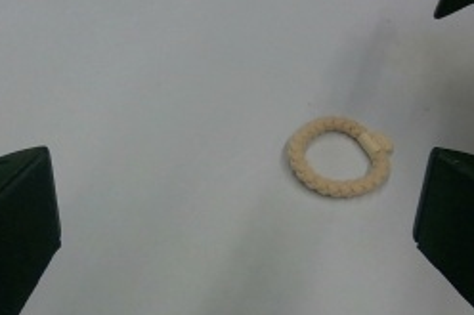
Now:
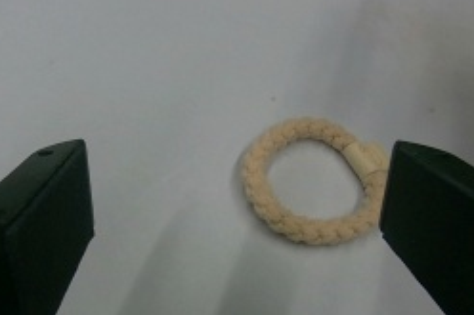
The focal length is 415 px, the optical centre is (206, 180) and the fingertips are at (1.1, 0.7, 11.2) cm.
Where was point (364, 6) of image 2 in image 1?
[378, 33]
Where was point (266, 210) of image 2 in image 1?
[304, 175]
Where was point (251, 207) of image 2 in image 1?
[294, 173]
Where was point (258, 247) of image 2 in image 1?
[299, 198]
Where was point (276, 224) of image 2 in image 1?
[310, 183]
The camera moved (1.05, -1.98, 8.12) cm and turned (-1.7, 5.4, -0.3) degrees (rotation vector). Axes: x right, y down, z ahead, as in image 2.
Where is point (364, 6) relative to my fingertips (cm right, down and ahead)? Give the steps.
In image 1: (378, 33)
Lens distortion: small
Corrected for the turn = (378, 33) rotated by (1.7, -5.4, 0.3) degrees = (336, 25)
Shift in x = 336 - 364 = -28 px
Pixels from centre = 336 - 206 = 130 px
Depth = (focal length * move right - pixels from centre * move ahead) / shift = (415 * 1.05 - 130 * 8.12) / (-28) = (435.75 - 1055.6) / (-28) = -619.85 / (-28) = 22.1 cm
Right of the camera = (x - centre x) * depth / focal length = (364 - 206) * 22.1 / 415 = 8.4 cm
Down from the camera = (y - centre y) * depth / focal length = (6 - 180) * 22.1 / 415 = -9.3 cm
From the fingertips = (right, down, depth) - fingertips = (8.4, -9.3, 22.1) - (1.1, 0.7, 11.2) = (7.3, -10.0, 10.9) cm
Between the fingers? no
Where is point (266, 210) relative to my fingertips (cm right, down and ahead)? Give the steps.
In image 1: (304, 175)
Lens distortion: small
Corrected for the turn = (304, 175) rotated by (1.7, -5.4, 0.3) degrees = (264, 163)
Shift in y = 163 - 210 = -47 px
Pixels from centre = 163 - 180 = -17 px
Depth = (focal length * move down - pixels from centre * move ahead) / shift = (415 * (-1.98) - (-17) * 8.12) / (-47) = (-821.7 - (-138.04)) / (-47) = -683.66 / (-47) = 14.5 cm
Right of the camera = (x - centre x) * depth / focal length = (266 - 206) * 14.5 / 415 = 2.1 cm
Down from the camera = (y - centre y) * depth / focal length = (210 - 180) * 14.5 / 415 = 1.0 cm
From the fingertips = (right, down, depth) - fingertips = (2.1, 1.0, 14.5) - (1.1, 0.7, 11.2) = (1.0, 0.3, 3.3) cm
Between the fingers? no
